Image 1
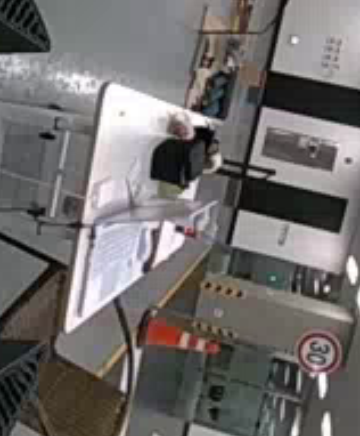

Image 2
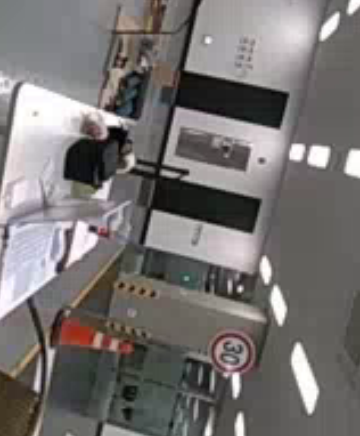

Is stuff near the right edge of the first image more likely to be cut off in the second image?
No
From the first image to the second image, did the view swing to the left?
No
